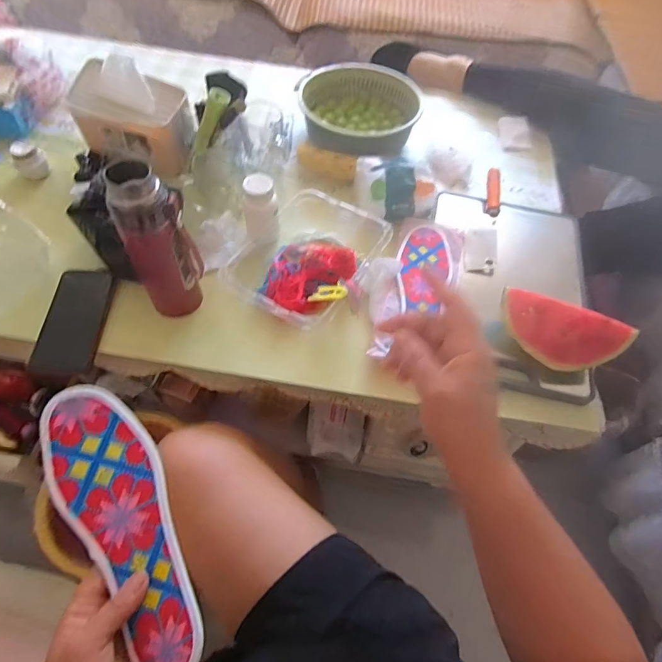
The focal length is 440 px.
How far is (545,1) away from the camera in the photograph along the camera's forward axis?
4.512 feet

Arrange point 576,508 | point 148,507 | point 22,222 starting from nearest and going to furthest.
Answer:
1. point 148,507
2. point 22,222
3. point 576,508

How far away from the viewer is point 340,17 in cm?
129.5

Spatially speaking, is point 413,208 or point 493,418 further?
point 413,208

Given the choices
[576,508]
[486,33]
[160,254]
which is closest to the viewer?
[160,254]

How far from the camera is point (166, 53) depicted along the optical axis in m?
0.972

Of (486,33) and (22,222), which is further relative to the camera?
(486,33)

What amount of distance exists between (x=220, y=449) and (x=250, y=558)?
0.403 feet

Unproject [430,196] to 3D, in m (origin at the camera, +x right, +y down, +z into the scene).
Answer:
(0.163, -0.219, 0.708)

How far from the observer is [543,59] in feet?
4.170

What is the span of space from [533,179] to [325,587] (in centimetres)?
77.1

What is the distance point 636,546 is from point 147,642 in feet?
2.631

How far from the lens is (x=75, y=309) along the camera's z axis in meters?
0.744

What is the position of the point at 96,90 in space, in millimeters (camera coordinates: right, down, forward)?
(-377, -390, 723)

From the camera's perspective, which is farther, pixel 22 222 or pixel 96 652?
pixel 22 222

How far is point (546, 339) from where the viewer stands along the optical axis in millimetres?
552

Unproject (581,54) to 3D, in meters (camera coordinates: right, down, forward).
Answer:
(0.756, -0.832, 1.296)

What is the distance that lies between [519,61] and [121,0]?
1.184 metres

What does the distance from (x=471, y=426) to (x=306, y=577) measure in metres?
0.292

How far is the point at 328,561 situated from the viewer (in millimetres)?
510

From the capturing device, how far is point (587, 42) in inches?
50.89

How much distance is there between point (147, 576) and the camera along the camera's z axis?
0.365 metres

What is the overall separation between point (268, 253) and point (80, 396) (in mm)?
377
